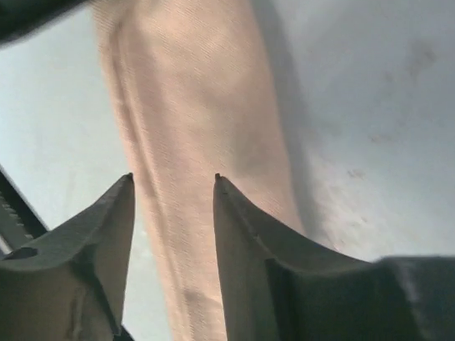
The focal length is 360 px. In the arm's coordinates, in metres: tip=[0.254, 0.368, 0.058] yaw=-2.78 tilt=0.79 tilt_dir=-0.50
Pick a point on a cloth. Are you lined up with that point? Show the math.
Cloth: at (185, 63)
Spot straight below the gripper: (222, 150)
Offset right in the picture ≈ -0.021 m
Offset up in the picture ≈ 0.043 m
Picture right, in the arm's axes = (cos(yaw), sin(yaw)) = (cos(-2.78), sin(-2.78)) = (-0.935, -0.354)
Picture up, in the arm's axes = (-sin(yaw), cos(yaw)) = (0.354, -0.935)
Move = offset right × picture right + offset up × picture up = -0.021 × (-0.935, -0.354) + 0.043 × (0.354, -0.935) = (0.035, -0.033) m
Goal = tip + move = (0.254, 0.368) + (0.035, -0.033) = (0.289, 0.335) m
Length of the move = √(0.035² + (-0.033)²) = 0.048 m
Lined up (within 0.02 m)? 0.048 ≥ 0.02, so no
